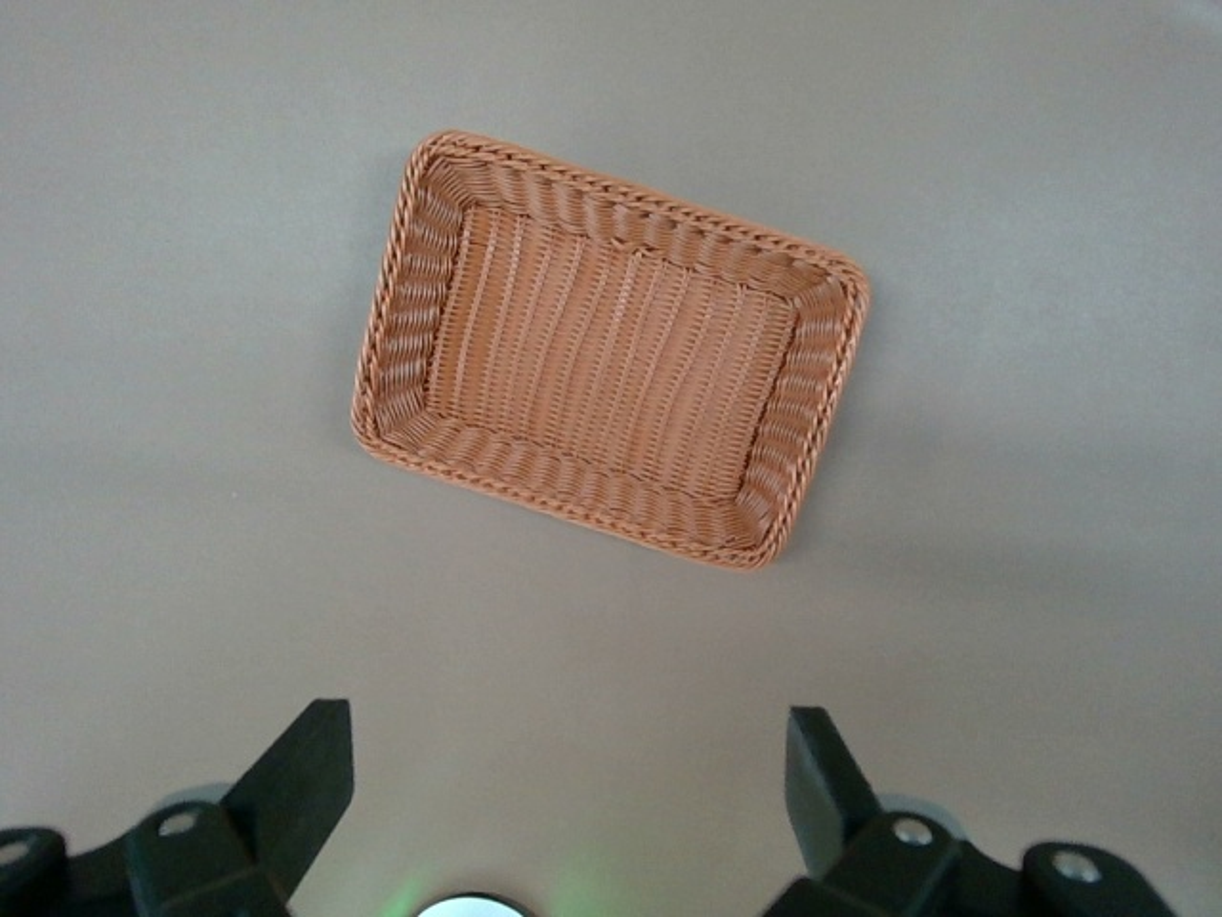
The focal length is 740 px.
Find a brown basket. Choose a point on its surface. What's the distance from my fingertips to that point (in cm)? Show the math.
Where the fingertips would meet: pixel (570, 746), depth ≈ 16.4 cm
Brown basket: pixel (600, 352), depth ≈ 60.2 cm
Forward = object depth - fingertip depth = 60.2 - 16.4 = 43.8 cm
Right of the fingertips ≈ -0.3 cm
Down from the fingertips ≈ -15.5 cm
Straight-line distance = √(forward² + right² + down²) = √(43.8² + (-0.3)² + (-15.5)²) = 46.5 cm
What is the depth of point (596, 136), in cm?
57.2
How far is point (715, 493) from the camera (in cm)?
62.0
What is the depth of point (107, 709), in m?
0.685
